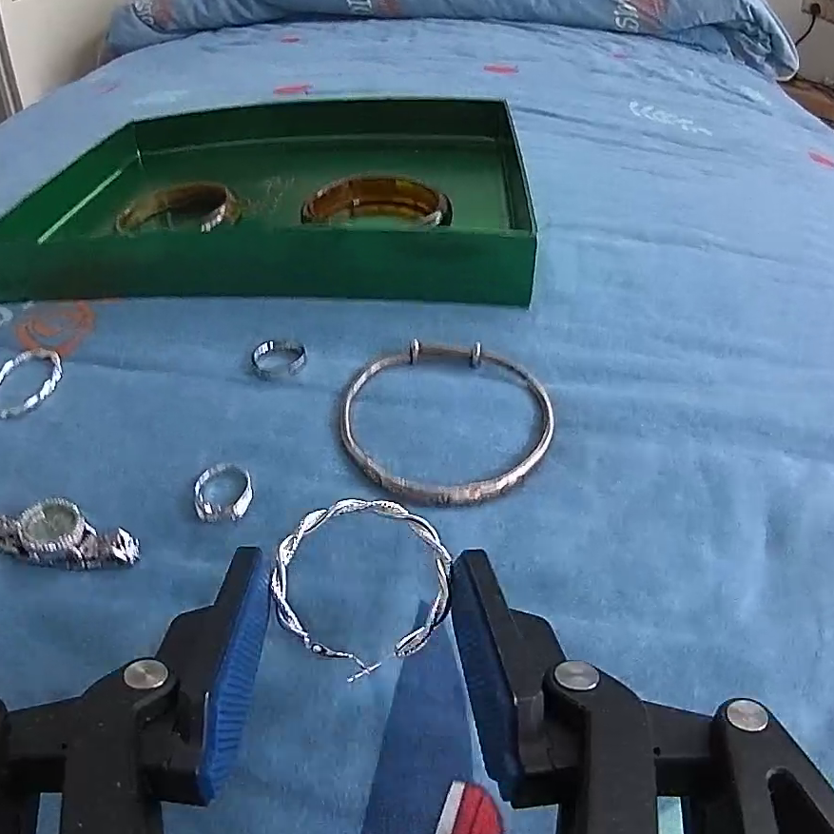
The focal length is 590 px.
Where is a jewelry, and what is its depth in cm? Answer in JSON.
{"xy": [429, 494], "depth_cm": 17.0}
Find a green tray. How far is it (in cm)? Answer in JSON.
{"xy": [53, 244], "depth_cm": 25.0}
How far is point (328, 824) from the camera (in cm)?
10.9
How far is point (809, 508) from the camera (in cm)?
15.2
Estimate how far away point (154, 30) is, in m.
1.092
